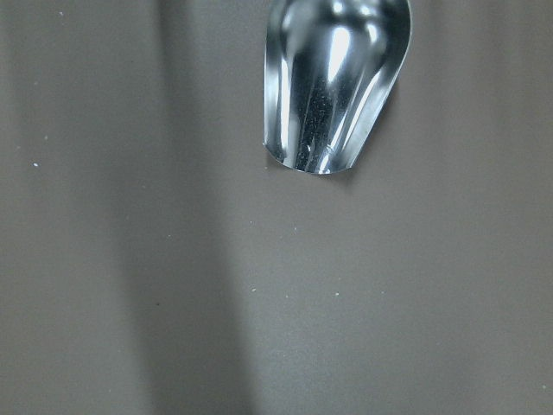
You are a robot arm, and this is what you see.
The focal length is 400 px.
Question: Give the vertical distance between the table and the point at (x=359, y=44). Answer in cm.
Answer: roughly 3 centimeters

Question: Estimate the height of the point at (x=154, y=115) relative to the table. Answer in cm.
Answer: roughly 0 centimeters

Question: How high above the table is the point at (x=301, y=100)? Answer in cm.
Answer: roughly 2 centimeters

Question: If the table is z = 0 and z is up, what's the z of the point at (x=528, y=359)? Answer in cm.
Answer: roughly 0 centimeters

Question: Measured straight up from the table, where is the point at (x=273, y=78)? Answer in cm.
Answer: roughly 2 centimeters

